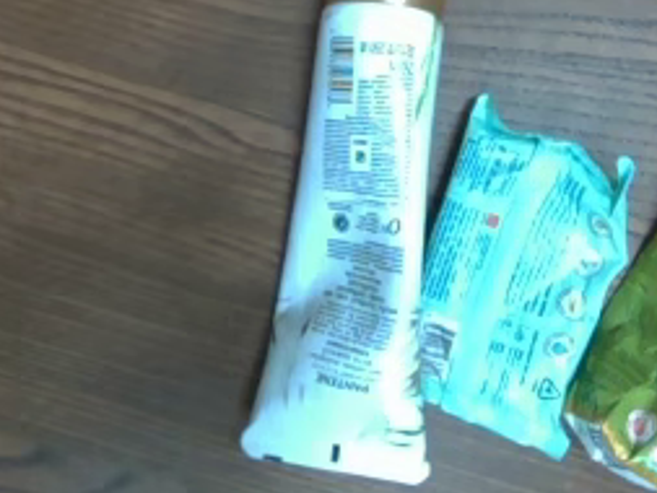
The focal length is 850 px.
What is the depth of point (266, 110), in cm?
36.5
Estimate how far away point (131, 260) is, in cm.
36.5
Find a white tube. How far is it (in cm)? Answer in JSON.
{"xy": [338, 398], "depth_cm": 33.1}
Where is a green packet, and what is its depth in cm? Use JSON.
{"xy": [528, 242], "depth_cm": 34.3}
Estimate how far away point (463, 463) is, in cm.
36.7
